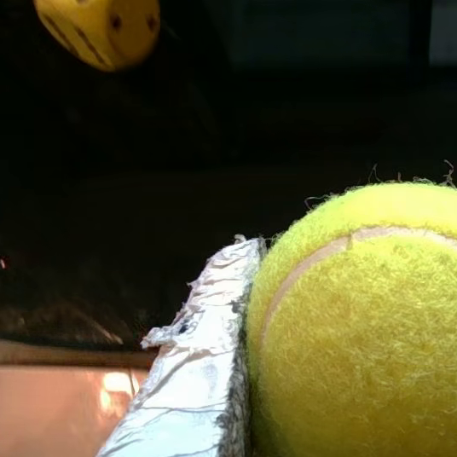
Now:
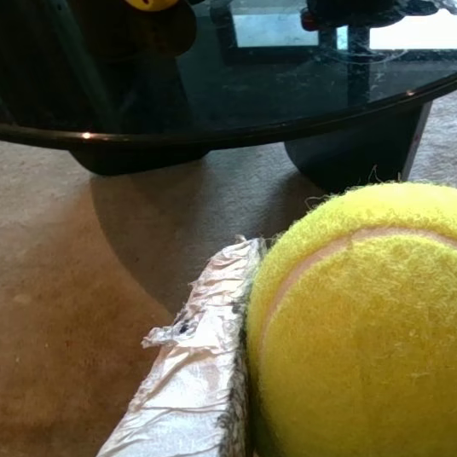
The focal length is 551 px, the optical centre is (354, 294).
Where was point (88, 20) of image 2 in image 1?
[27, 86]
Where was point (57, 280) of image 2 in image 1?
hidden
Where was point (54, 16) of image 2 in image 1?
out of view
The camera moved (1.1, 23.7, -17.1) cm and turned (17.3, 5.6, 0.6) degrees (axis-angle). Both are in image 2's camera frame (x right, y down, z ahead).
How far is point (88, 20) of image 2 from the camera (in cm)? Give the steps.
Match in image 1: (27, 86)
Lens distortion: small
With the camera's turn undone = (27, 86) rotated by (-17.3, -5.6, -0.6) degrees = (-27, 258)
Shift in y = 258 − 20 = 238 px
Pixels from centre = 258 − 294 = -36 px
Depth = (focal length × move down − pixels from centre × move ahead) ÷ shift = (551 × 23.7 − (-36) × (-17.1)) ÷ 238 = (13058.7 − 615.6) ÷ 238 = 12443.1 ÷ 238 = 52.3 cm
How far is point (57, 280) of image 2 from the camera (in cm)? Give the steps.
Match in image 1: hidden, so can't triangulate
Estimated depth ≈ 87.8 cm
